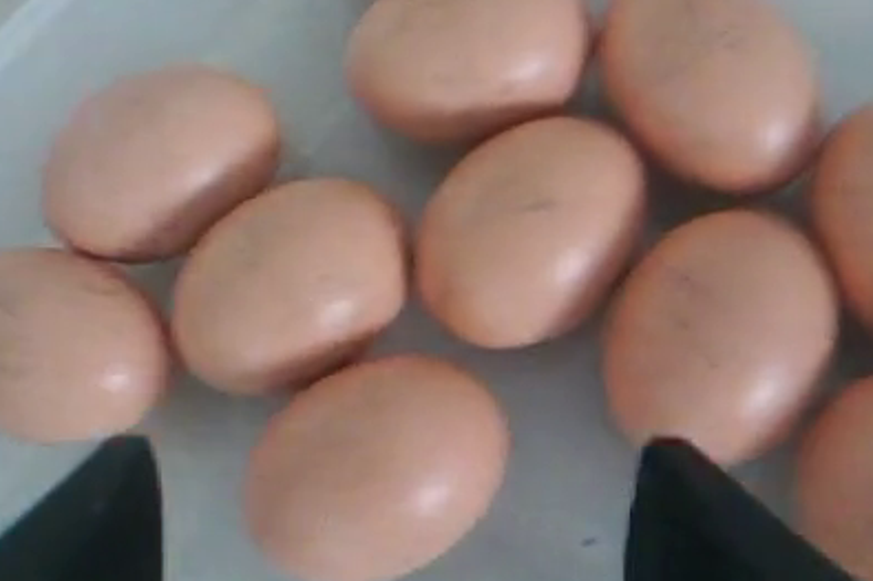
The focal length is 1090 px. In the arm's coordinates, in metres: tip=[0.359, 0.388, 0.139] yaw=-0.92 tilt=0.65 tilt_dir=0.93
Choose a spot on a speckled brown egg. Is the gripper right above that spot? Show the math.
Speckled brown egg: at (43, 345)
Going straight down, the gripper lands at: (490, 515)
Error right in the picture ≈ -0.092 m
Error up in the picture ≈ 0.032 m
Picture right, in the arm's axes = (cos(yaw), sin(yaw)) = (cos(-0.92), sin(-0.92)) = (0.606, -0.796)
Picture up, in the arm's axes = (-sin(yaw), cos(yaw)) = (0.796, 0.606)
Move = error right × picture right + error up × picture up = -0.092 × (0.606, -0.796) + 0.032 × (0.796, 0.606) = (-0.030, 0.093) m
Goal = tip + move = (0.359, 0.388) + (-0.030, 0.093) = (0.329, 0.481) m
Distance to move = √((-0.030)² + 0.093²) = 0.098 m
Lined up (within 0.02 m)? 0.098 ≥ 0.02, so no
